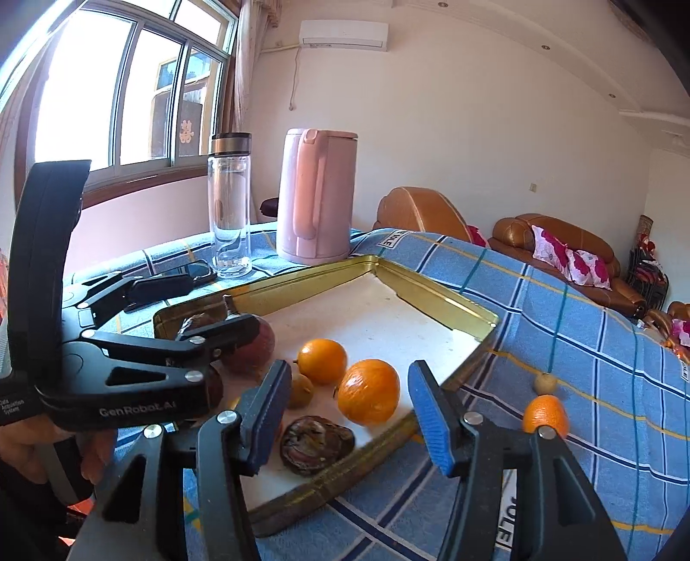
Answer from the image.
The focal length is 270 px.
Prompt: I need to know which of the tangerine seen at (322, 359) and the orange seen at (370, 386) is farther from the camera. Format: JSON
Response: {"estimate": "tangerine"}

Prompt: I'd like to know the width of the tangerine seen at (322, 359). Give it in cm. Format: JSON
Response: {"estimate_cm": 4.0}

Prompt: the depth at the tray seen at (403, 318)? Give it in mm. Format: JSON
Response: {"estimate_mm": 306}

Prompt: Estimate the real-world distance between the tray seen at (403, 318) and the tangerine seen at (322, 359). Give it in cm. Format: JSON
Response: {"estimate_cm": 13.9}

